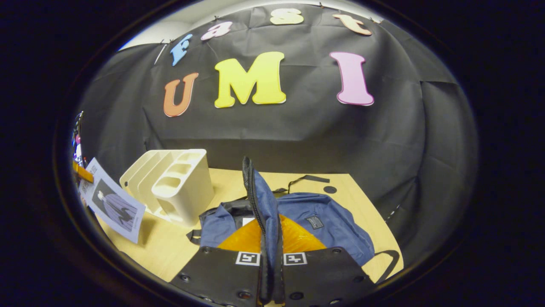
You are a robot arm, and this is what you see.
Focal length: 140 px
Which object lies further away from the lens, the blue schoolbag at (328, 226) or pixel (198, 138)?
pixel (198, 138)
How much distance separates the camera from pixel (338, 219), in millimeters?
~298mm
How far back from the lens is pixel (273, 150), in millimeters?
~619mm
Does pixel (362, 109) sit beyond the 1000mm mark from the camera? (Y/N)
N
Need depth of pixel (213, 125) from the camera. Report lengths in millimeters.
~637mm
